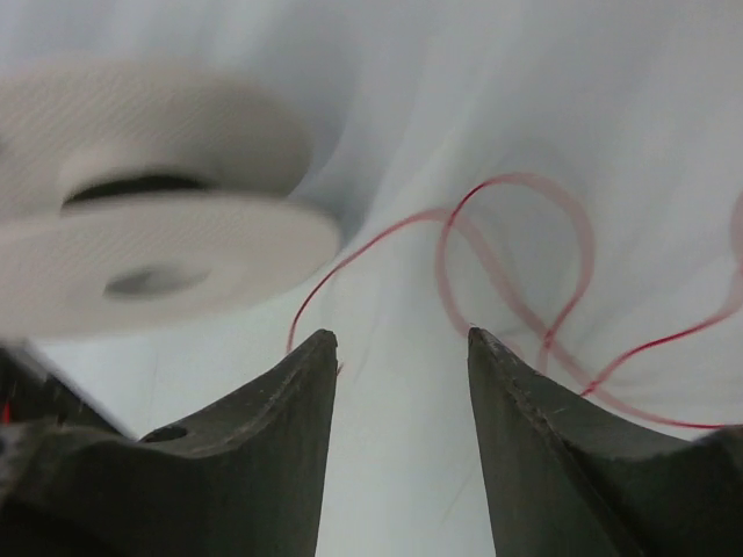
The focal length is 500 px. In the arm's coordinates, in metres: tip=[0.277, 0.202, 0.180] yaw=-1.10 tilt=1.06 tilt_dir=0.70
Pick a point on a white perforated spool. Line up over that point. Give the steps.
White perforated spool: pixel (14, 287)
Spot straight below the gripper: (507, 342)
Error right in the image ≈ -0.173 m
Error up in the image ≈ 0.023 m
Image right, in the arm's axes = (cos(yaw), sin(yaw)) = (cos(-1.10), sin(-1.10)) = (0.454, -0.891)
Image up, in the arm's axes = (-sin(yaw), cos(yaw)) = (0.891, 0.454)
Move = error right × image right + error up × image up = -0.173 × (0.454, -0.891) + 0.023 × (0.891, 0.454) = (-0.058, 0.165) m
Goal = tip + move = (0.277, 0.202) + (-0.058, 0.165) = (0.219, 0.367) m
Distance to move = √((-0.058)² + 0.165²) = 0.175 m
Lined up before moving (within 0.02 m)? 0.175 ≥ 0.02, so no
